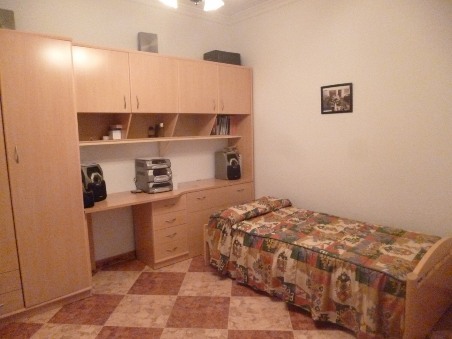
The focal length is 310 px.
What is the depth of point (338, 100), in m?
2.96
